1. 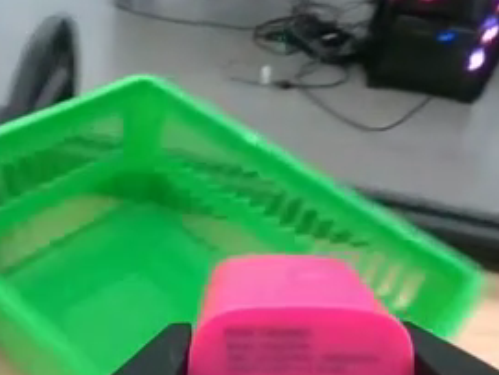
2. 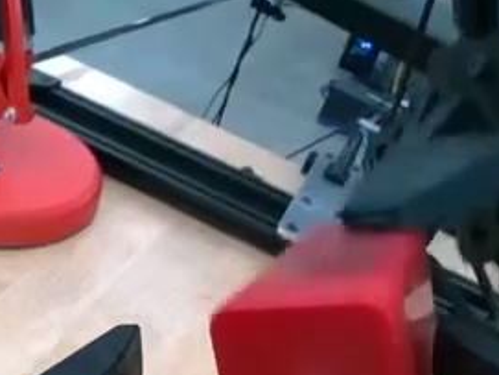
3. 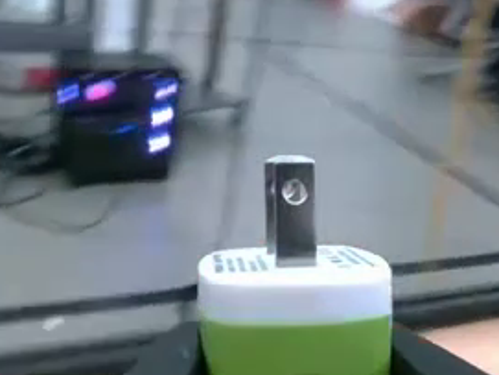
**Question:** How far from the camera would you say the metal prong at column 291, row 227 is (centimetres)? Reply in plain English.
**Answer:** It's 9.3 cm away.

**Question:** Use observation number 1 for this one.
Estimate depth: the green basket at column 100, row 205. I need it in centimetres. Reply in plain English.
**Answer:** Its depth is about 24.9 cm.

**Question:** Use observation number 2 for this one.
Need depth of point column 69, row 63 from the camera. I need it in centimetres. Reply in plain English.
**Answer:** About 63.1 cm.

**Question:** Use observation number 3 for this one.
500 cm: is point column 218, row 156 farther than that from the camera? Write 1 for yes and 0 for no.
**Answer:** 0

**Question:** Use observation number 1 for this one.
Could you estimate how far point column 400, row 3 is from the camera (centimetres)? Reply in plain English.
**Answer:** The camera is 222.0 cm from point column 400, row 3.

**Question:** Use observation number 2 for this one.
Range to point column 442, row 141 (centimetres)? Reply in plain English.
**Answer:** 14.0 cm.

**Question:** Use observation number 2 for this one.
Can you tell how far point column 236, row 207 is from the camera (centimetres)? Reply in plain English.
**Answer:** It's 47.7 cm away.

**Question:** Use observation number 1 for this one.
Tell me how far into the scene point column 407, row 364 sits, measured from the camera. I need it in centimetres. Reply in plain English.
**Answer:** Roughly 8.7 cm from the viewpoint.

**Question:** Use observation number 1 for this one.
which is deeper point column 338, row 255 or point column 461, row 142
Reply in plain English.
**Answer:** That would be point column 461, row 142.

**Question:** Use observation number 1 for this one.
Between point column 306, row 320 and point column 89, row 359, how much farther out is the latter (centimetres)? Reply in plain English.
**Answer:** 11.7 cm farther.

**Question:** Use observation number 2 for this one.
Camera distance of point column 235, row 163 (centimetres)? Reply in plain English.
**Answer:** Somewhere near 56.1 cm.

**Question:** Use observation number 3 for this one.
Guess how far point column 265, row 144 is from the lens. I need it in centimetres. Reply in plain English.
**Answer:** About 313.2 cm from the camera.

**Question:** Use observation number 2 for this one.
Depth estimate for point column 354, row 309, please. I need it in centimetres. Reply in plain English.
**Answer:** 8.4 cm or so.

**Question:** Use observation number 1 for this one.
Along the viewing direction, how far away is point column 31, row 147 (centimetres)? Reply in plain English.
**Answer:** Its depth is about 21.3 cm.

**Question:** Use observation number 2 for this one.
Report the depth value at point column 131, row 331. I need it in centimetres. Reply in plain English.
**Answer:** Around 10.0 cm.

